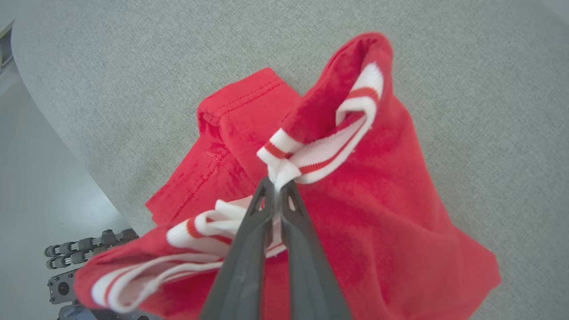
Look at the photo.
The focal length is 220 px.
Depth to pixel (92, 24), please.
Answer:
22.3 centimetres
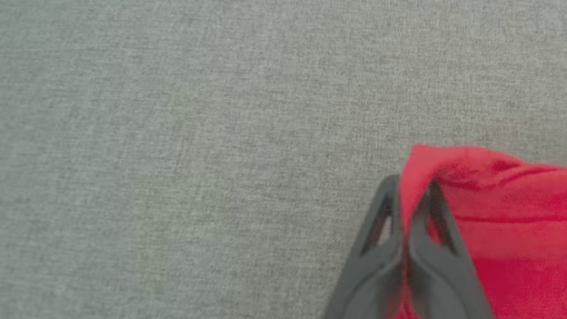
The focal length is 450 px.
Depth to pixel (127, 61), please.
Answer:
20.0 centimetres
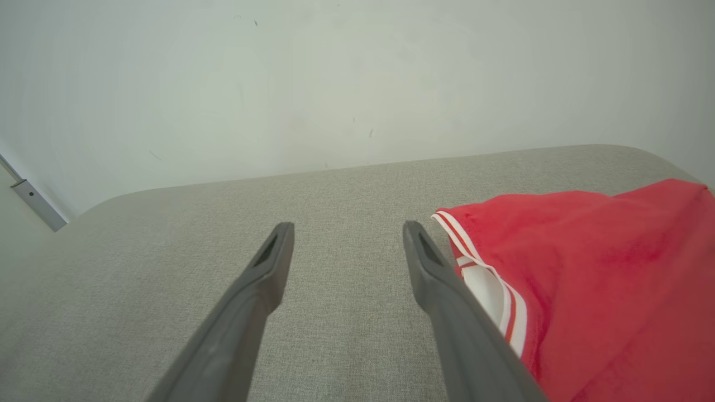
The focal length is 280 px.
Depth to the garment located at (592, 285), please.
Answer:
14.0 centimetres
